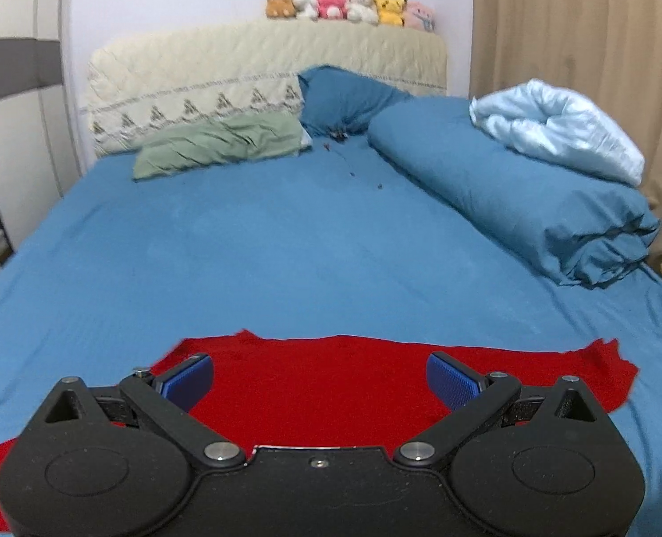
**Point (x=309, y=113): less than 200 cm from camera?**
Yep.

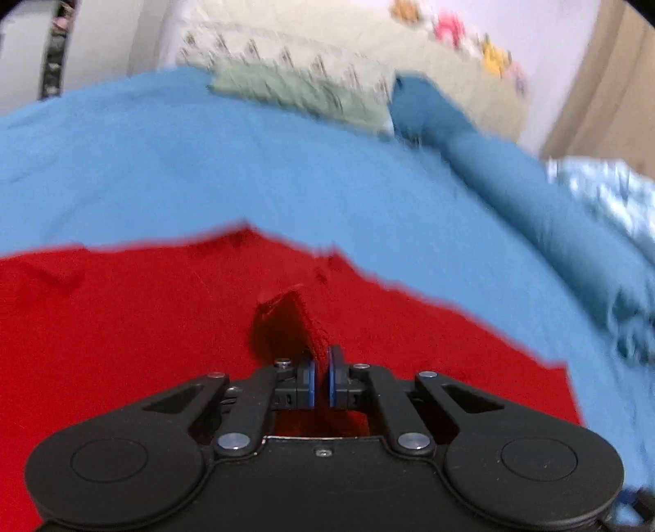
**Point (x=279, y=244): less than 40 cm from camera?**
Yep.

